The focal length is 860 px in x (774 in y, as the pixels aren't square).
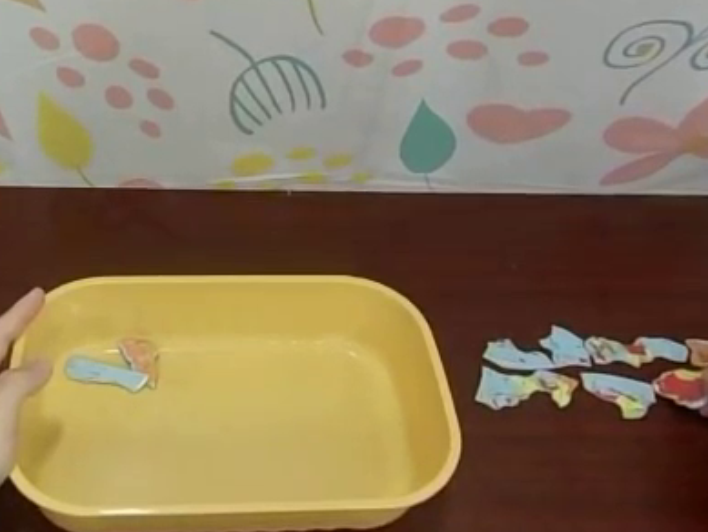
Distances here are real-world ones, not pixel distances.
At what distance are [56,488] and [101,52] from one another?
0.972 feet

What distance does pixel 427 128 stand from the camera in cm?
63.9

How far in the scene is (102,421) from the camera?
0.521 metres

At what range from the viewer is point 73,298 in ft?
1.682

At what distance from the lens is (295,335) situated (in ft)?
1.895

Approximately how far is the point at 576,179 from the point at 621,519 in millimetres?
295

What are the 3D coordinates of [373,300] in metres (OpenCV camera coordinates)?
(0.011, 0.025, 0.598)

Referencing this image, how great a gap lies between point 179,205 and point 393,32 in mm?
236

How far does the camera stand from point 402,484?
20.66 inches

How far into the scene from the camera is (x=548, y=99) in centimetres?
60.8

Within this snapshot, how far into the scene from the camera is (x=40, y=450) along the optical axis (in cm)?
50.6

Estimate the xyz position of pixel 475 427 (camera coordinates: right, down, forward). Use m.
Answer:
(0.074, 0.112, 0.576)

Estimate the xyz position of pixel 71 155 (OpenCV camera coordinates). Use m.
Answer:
(-0.211, -0.091, 0.619)

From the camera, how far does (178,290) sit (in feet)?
1.869

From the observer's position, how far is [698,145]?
674mm
